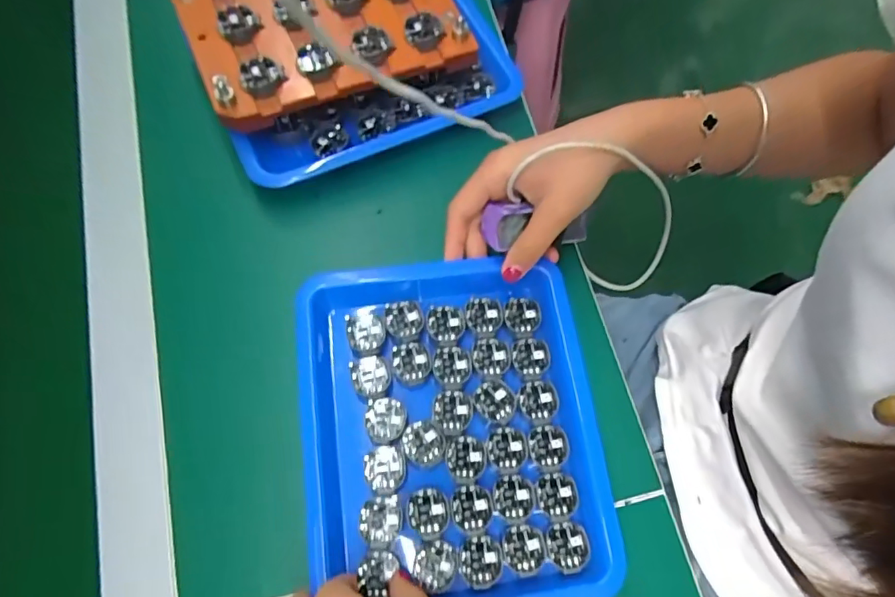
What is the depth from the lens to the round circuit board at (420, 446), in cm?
32.2
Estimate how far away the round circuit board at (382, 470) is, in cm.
31.6
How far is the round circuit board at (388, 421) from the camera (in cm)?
32.5
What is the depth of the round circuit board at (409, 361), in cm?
33.8
